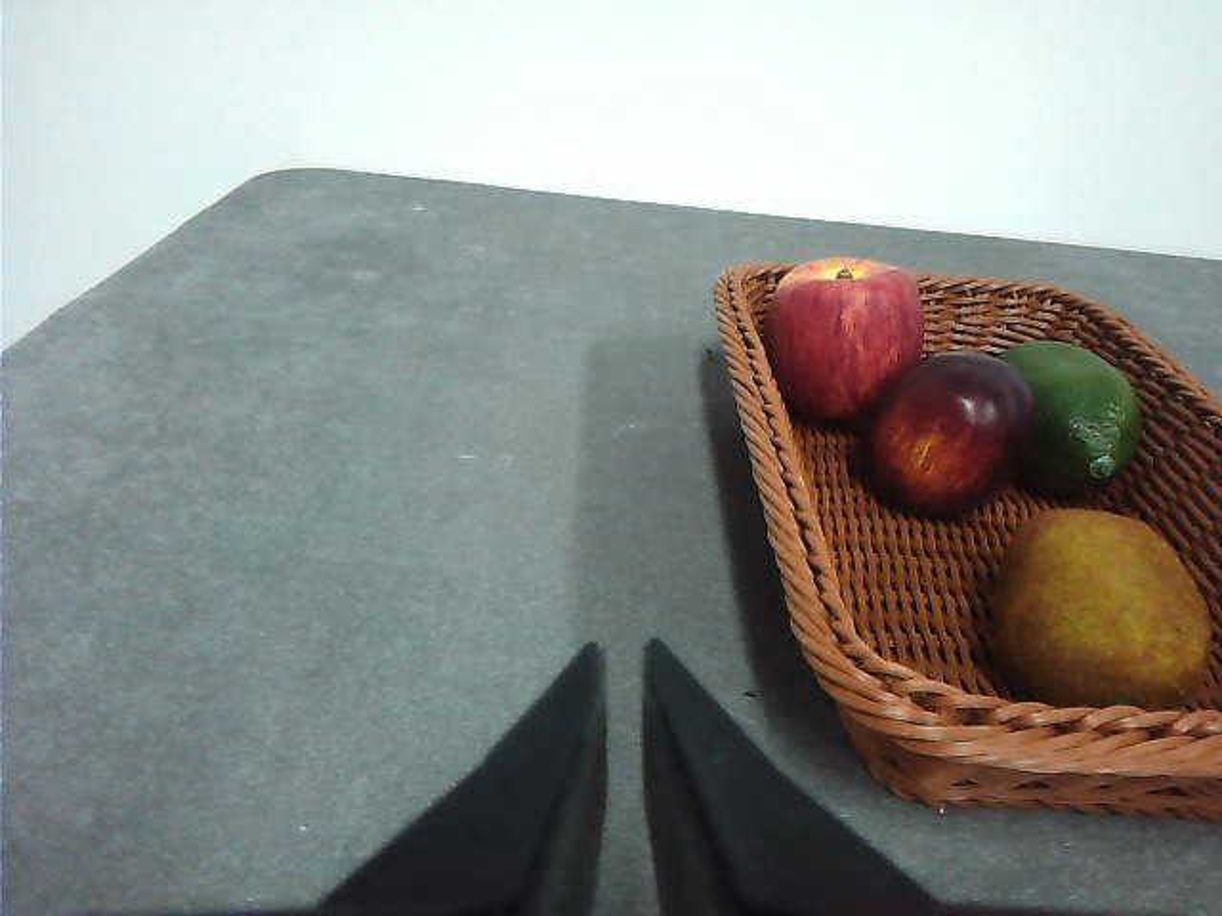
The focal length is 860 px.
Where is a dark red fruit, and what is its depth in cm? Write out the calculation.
Location: (949, 430)
Edge pixels: (873, 486), (1021, 378)
Span in the image = √((1021 - 873)² + (486 - 378)²) = 183 px
True span ≈ 6.8 cm
Depth = focal length · true span / span in the image = 860 · 6.8 / 183 = 32.0 cm
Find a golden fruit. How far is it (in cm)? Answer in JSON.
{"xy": [1098, 607], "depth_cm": 24.6}
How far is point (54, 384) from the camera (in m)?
0.387
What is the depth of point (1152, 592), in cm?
24.8
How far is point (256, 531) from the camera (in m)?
0.316
